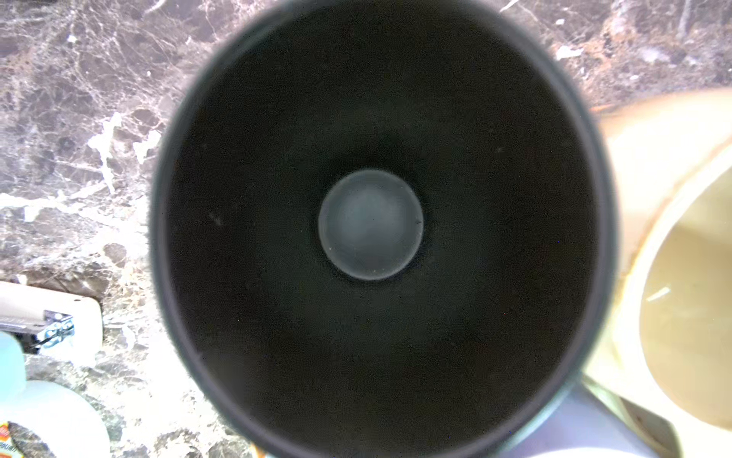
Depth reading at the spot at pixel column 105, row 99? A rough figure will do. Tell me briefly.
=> Estimated at 15 centimeters.
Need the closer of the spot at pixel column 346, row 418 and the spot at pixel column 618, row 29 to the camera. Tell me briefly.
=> Looks like the spot at pixel column 346, row 418.
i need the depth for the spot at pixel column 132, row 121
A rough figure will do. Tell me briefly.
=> The camera is 15 centimeters from the spot at pixel column 132, row 121.
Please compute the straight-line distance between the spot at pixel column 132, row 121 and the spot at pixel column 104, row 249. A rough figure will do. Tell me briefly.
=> That's roughly 8 centimeters.
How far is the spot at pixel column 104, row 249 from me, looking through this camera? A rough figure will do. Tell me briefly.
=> I'd estimate 17 centimeters.
